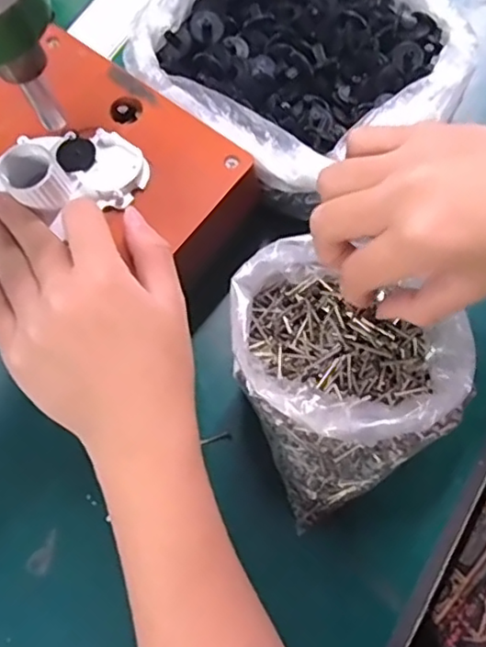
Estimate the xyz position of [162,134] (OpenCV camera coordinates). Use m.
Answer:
(-0.043, -0.103, 0.337)

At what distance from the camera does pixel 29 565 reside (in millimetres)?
350

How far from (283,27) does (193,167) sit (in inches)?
4.79

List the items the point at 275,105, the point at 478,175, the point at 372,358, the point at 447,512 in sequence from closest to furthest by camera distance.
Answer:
the point at 478,175 < the point at 372,358 < the point at 447,512 < the point at 275,105

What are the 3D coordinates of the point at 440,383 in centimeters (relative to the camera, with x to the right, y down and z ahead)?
(9.1, 2.7, 27.4)

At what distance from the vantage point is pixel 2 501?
14.16 inches

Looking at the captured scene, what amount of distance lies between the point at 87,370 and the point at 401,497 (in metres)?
0.184

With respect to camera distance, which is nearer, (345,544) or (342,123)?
(345,544)

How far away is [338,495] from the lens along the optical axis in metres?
0.321

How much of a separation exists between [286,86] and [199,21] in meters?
0.065

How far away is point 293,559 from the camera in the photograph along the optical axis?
1.118ft

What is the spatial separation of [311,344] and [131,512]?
11.4cm

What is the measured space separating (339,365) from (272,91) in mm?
182

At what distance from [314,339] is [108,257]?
10.6cm

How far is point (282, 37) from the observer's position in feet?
1.227

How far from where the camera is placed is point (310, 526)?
33.3cm

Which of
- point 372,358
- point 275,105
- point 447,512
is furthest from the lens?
point 275,105

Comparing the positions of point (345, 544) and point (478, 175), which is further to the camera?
point (345, 544)

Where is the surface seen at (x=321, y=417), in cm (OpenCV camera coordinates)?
(3.5, 4.1, 26.9)

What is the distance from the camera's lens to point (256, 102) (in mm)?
367

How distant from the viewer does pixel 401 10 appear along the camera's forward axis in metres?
0.387

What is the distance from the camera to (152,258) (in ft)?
0.976

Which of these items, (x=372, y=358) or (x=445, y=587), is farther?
(x=445, y=587)
